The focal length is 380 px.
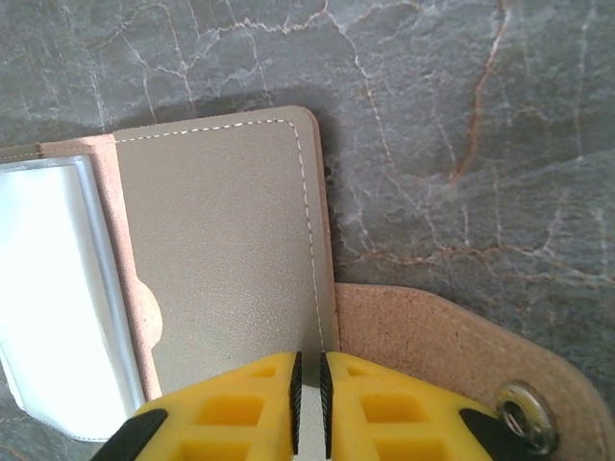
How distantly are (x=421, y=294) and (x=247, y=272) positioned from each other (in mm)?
42

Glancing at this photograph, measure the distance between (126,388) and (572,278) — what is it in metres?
0.127

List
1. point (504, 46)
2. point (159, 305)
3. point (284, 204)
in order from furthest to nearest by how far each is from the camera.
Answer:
point (159, 305) → point (284, 204) → point (504, 46)

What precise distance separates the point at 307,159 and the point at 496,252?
4.3cm

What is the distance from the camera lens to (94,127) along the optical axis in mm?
114

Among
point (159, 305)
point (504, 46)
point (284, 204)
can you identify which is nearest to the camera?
point (504, 46)

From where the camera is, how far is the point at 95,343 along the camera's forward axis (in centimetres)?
11.9

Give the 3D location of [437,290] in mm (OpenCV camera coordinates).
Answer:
(27, 13, 80)

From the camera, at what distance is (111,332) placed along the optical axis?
0.118 metres

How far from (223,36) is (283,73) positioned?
0.73 inches

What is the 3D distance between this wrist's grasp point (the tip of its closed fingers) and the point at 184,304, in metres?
0.040

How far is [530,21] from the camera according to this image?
6.2 centimetres

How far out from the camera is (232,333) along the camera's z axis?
100mm

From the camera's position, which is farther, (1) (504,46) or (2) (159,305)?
(2) (159,305)

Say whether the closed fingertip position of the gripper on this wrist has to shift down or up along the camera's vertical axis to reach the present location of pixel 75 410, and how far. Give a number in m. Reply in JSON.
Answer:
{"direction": "down", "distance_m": 0.029}

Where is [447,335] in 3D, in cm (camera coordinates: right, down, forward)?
(2.9, 2.3, 7.9)

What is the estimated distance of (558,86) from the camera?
0.063m

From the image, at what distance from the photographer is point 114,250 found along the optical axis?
116 mm

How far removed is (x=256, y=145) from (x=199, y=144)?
1.6cm

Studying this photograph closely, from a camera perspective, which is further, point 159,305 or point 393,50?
point 159,305

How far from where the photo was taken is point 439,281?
7.9cm

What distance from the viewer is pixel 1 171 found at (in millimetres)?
124

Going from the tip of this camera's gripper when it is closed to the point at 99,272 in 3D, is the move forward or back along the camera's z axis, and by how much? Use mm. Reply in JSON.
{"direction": "forward", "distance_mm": 22}

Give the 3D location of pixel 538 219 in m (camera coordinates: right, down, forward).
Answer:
(0.042, -0.001, 0.069)

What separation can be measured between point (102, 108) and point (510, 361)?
12.5 cm

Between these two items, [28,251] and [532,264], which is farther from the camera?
[28,251]

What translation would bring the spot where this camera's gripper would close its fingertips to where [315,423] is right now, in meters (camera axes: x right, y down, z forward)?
(0.001, 0.015, 0.003)
